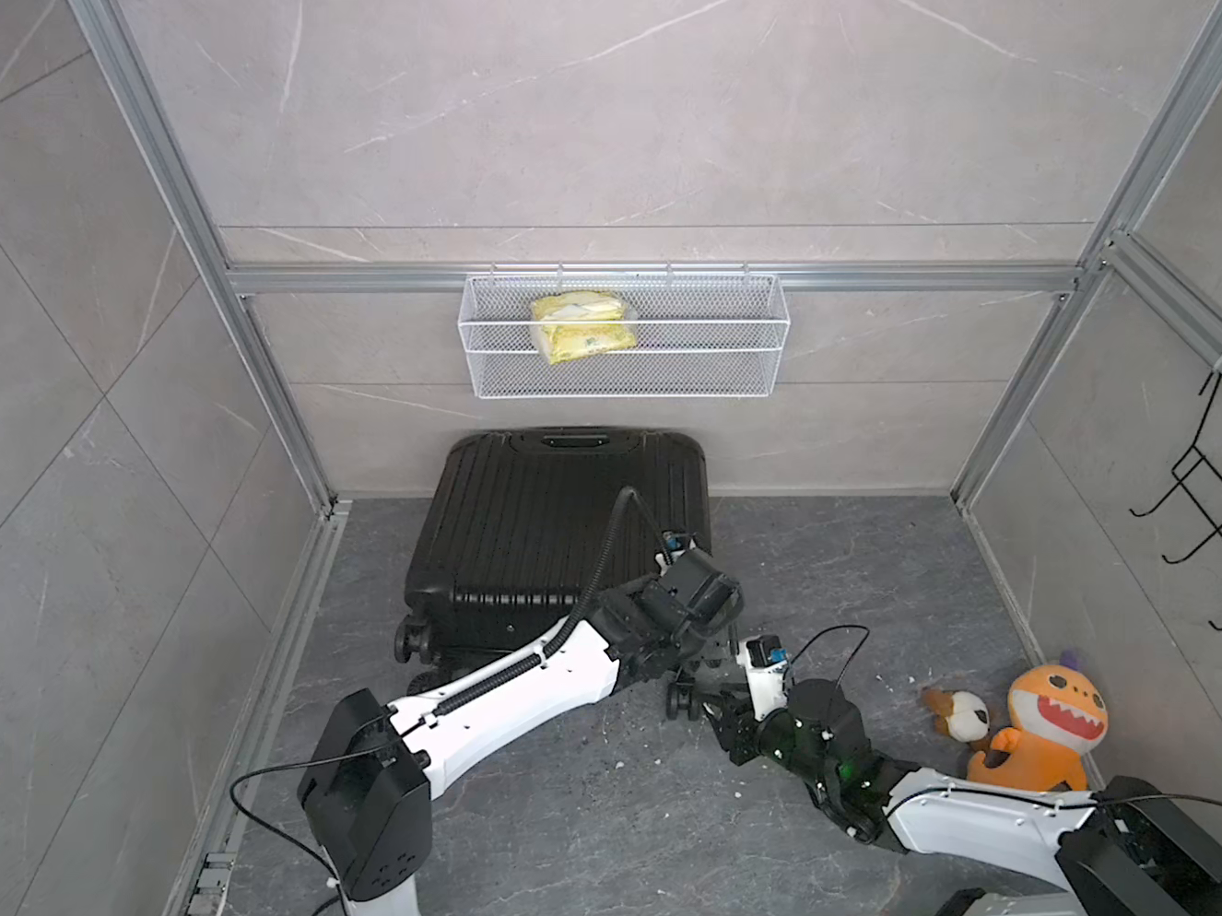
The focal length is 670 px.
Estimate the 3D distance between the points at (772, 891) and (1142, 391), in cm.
79.4
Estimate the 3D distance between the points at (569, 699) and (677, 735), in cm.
44.2
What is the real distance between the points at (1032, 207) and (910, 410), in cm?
32.4
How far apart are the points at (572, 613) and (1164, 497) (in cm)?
75.4
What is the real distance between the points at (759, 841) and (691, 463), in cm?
52.1
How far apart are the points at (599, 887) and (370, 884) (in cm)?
42.3
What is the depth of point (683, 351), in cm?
89.8
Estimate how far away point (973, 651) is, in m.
1.026
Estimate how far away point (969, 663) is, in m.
1.013
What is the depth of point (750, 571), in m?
1.130
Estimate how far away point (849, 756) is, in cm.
67.1
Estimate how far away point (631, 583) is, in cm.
63.5
